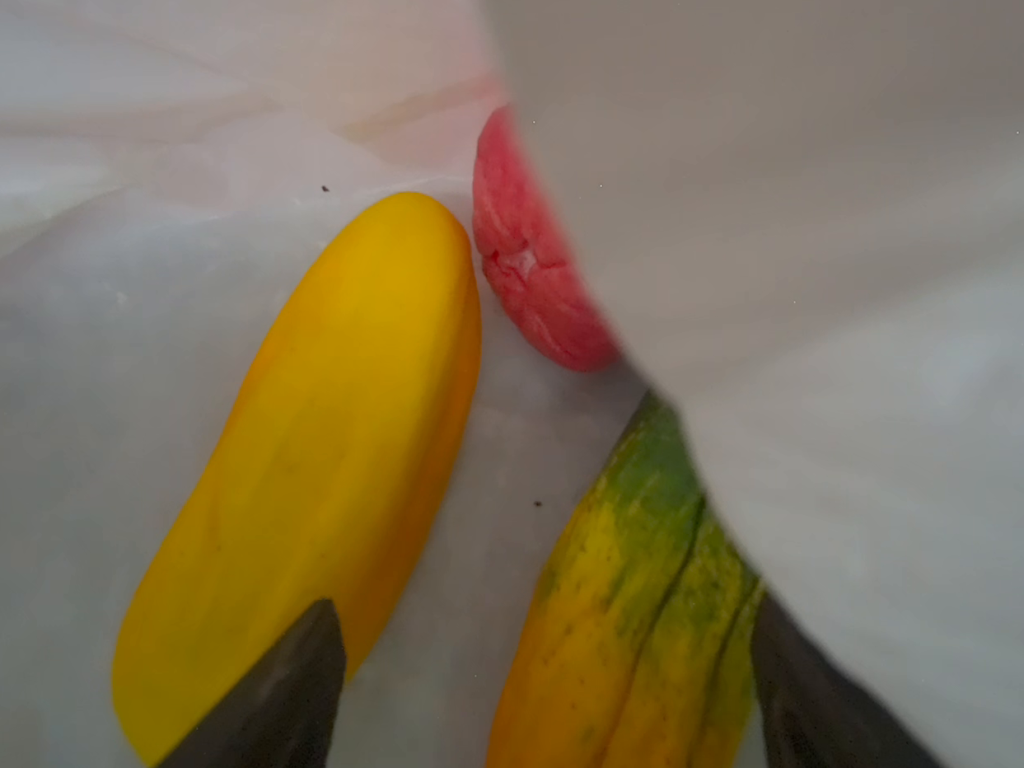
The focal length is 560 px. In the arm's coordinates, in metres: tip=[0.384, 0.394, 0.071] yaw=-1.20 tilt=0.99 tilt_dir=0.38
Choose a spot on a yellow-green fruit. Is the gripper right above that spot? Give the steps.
Yellow-green fruit: pixel (637, 642)
Where the gripper would land: (540, 638)
Error right in the picture ≈ 0.020 m
Error up in the picture ≈ 0.000 m
Picture right, in the arm's axes = (cos(yaw), sin(yaw)) = (cos(-1.20), sin(-1.20)) = (0.362, -0.932)
Picture up, in the arm's axes = (-sin(yaw), cos(yaw)) = (0.932, 0.362)
Move = error right * picture right + error up * picture up = 0.020 * (0.362, -0.932) + 0.000 * (0.932, 0.362) = (0.007, -0.019) m
New position = tip + move = (0.384, 0.394) + (0.007, -0.019) = (0.391, 0.375) m
Distance to move = sqrt(0.007^2 + (-0.019)^2) = 0.02025 m
Lined up (within 0.02 m)? 0.02025 >= 0.02, so no
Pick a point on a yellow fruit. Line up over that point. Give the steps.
Yellow fruit: pixel (329, 443)
Where the gripper would land: (540, 638)
Error right in the picture ≈ -0.047 m
Error up in the picture ≈ 0.034 m
Picture right, in the arm's axes = (cos(yaw), sin(yaw)) = (cos(-1.20), sin(-1.20)) = (0.362, -0.932)
Picture up, in the arm's axes = (-sin(yaw), cos(yaw)) = (0.932, 0.362)
Move = error right * picture right + error up * picture up = -0.047 * (0.362, -0.932) + 0.034 * (0.932, 0.362) = (0.015, 0.056) m
New position = tip + move = (0.384, 0.394) + (0.015, 0.056) = (0.399, 0.450) m
Distance to move = sqrt(0.015^2 + 0.056^2) = 0.058 m
Already lined up (within 0.02 m)? 0.058 >= 0.02, so no
